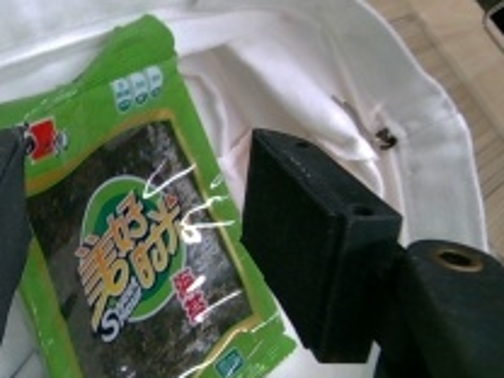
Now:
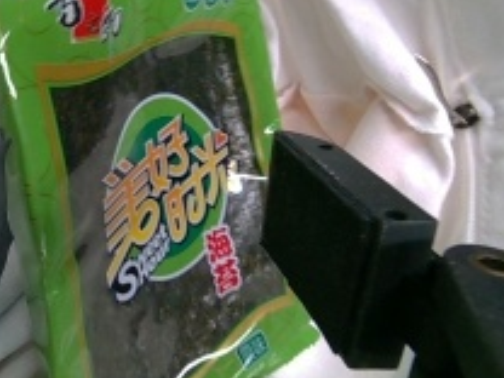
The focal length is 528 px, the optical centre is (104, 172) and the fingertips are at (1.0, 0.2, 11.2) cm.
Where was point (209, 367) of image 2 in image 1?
out of view
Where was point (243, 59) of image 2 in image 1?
[181, 134]
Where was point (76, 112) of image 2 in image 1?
[45, 210]
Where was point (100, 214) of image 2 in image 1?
[77, 279]
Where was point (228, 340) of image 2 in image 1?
[207, 359]
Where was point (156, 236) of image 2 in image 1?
[128, 286]
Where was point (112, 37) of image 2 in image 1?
[63, 150]
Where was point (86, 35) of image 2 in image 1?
[41, 155]
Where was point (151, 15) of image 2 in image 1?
[92, 126]
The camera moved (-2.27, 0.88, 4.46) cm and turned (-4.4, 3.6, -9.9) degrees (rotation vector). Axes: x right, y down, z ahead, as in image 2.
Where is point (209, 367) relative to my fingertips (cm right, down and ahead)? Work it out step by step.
In image 1: out of view, so can't triangulate
Estimated depth ≈ 15.1 cm
Right of the camera = (x − centre x) × depth / focal length = (209 − 104) × 15.1 / 528 = 3.0 cm
Down from the camera = (y − centre y) × depth / focal length = (367 − 172) × 15.1 / 528 = 5.6 cm
From the fingertips = (right, down, depth) − fingertips = (3.0, 5.6, 15.1) − (1.0, 0.2, 11.2) = (2.0, 5.4, 3.9) cm
Would closing now pinch that exact spot? no
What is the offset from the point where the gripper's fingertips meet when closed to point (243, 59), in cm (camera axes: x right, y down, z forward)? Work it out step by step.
In image 1: (181, 134)
Lens distortion: small
With the camera's turn undone = (181, 134) rotated by (4.4, -3.6, 9.9) degrees = (157, 105)
Shift in x = 157 − 243 = -86 px
Pixels from centre = 157 − 104 = 53 px
Depth = (focal length × move right − pixels from centre × move ahead) / shift = (528 × (-2.27) − 53 × 4.46) / (-86) = (-1198.56 − 236.38) / (-86) = -1434.94 / (-86) = 16.7 cm
Right of the camera = (x − centre x) × depth / focal length = (243 − 104) × 16.7 / 528 = 4.4 cm
Down from the camera = (y − centre y) × depth / focal length = (59 − 172) × 16.7 / 528 = -3.6 cm
From the fingertips = (right, down, depth) − fingertips = (4.4, -3.6, 16.7) − (1.0, 0.2, 11.2) = (3.4, -3.8, 5.5) cm
Would closing now pinch that exact spot? no
